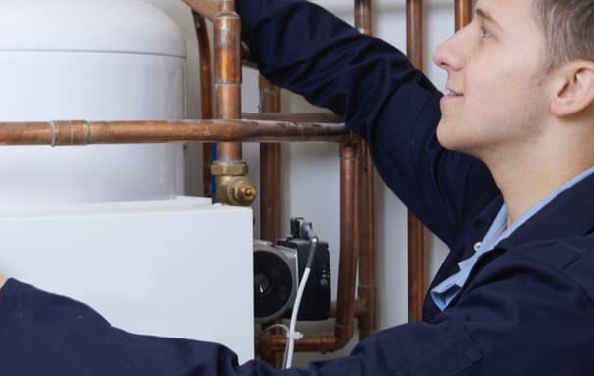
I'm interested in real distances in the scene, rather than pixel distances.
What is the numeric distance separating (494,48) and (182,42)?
321 millimetres

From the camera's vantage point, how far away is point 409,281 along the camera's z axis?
1478 mm

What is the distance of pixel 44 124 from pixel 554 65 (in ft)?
1.51

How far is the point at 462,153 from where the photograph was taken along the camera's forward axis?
4.11ft

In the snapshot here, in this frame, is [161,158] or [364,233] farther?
[364,233]

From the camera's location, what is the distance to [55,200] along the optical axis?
99 cm

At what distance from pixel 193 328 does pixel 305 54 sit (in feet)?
1.39

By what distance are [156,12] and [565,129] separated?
1.36 feet

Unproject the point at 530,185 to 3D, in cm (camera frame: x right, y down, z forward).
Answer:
(22, 0, 106)

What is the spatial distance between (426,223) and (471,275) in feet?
1.04

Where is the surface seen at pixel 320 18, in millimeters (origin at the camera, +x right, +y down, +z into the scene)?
(27, -198, 1288)

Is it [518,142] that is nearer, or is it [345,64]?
[518,142]

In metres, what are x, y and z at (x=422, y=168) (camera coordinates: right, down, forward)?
(0.14, -0.02, 1.28)

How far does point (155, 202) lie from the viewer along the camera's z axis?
3.43 ft

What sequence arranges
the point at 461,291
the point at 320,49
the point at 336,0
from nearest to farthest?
the point at 461,291 → the point at 320,49 → the point at 336,0

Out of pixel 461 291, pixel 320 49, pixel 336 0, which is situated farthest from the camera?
pixel 336 0

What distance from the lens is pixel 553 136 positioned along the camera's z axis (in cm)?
104

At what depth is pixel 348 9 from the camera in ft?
4.98

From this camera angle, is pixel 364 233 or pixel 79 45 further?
pixel 364 233

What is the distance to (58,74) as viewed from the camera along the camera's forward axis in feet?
3.21

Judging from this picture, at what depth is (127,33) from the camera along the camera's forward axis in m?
1.03

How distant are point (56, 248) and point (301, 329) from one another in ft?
2.08

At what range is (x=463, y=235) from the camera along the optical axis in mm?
1216
